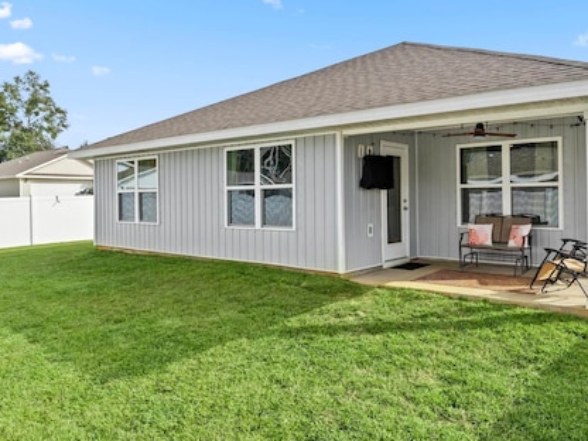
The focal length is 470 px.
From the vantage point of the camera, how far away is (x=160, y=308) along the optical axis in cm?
609

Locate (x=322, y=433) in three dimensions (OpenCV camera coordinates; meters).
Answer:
(0.19, 1.33, 2.96)

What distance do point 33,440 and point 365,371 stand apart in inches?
90.7

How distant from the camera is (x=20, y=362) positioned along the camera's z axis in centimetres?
447

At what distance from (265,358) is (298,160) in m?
3.91

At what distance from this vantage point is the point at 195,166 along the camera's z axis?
9.23 m

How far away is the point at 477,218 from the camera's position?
303 inches

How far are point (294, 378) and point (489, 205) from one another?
5334mm

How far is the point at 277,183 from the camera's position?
7818 millimetres

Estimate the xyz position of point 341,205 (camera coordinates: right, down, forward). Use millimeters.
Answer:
(718, -223, 6920)

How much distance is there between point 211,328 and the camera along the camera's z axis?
513 centimetres

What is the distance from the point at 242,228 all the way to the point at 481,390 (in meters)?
5.66

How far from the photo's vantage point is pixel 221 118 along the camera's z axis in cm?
904

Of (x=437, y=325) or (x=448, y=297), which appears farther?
(x=448, y=297)

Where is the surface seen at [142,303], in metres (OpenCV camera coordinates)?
(-1.98, 1.08, 6.43)

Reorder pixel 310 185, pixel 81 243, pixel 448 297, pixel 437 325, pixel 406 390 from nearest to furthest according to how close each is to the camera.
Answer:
pixel 406 390, pixel 437 325, pixel 448 297, pixel 310 185, pixel 81 243

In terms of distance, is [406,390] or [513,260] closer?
[406,390]

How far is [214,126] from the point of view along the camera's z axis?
335 inches

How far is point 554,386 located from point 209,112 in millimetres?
8592

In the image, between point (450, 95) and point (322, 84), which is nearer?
point (450, 95)

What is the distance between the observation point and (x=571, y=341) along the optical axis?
412cm

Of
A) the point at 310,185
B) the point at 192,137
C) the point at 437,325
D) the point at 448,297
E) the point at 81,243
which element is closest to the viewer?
the point at 437,325

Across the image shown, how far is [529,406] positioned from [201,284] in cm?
505
